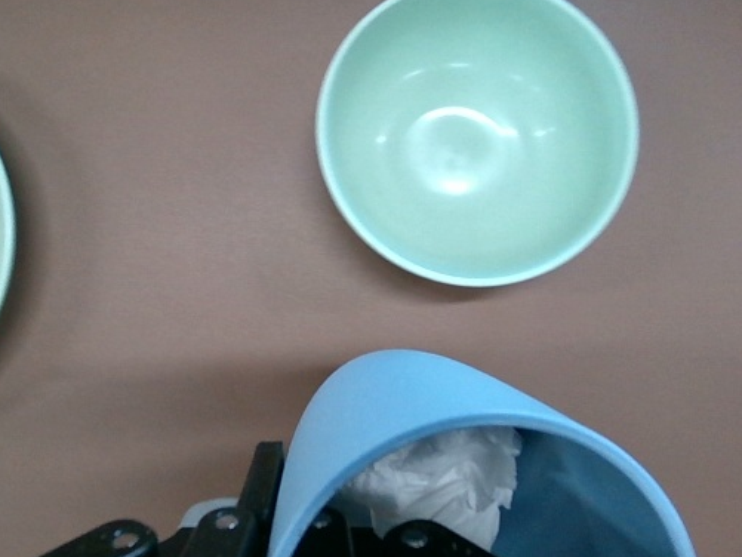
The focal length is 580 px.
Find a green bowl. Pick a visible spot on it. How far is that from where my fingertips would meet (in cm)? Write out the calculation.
Where the fingertips would meet: at (287, 476), depth ~ 16.4 cm
Green bowl: at (477, 116), depth ~ 28.2 cm
Ahead = object depth - fingertip depth = 28.2 - 16.4 = 11.8 cm
Right of the fingertips ~ 8.6 cm
Down from the fingertips ~ -13.3 cm
Total distance = sqrt(ahead**2 + right**2 + down**2) = sqrt(11.8**2 + 8.6**2 + (-13.3)**2) = 19.8 cm
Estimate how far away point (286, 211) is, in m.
0.292
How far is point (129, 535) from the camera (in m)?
0.110
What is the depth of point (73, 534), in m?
0.279
